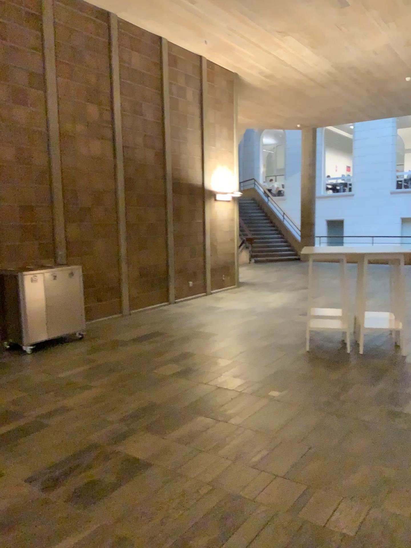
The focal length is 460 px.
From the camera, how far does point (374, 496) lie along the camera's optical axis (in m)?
2.56

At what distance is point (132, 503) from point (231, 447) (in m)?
0.83

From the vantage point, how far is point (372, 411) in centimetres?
366

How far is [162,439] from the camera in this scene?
3291mm

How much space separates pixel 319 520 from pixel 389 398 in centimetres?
183

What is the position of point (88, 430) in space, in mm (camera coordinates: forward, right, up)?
(3443, -891, -1186)

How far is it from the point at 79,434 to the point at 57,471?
1.59ft

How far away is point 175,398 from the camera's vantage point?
403 cm

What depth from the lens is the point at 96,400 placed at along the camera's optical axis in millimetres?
4012

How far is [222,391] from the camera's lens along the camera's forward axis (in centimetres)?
415

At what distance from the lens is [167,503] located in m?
2.55

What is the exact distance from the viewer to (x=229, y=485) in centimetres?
270

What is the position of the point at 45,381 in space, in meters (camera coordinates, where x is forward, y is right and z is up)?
(4.50, -1.58, -1.07)

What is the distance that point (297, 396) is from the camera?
4.00 meters

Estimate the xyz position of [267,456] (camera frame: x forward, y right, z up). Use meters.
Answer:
(3.02, 0.40, -1.21)
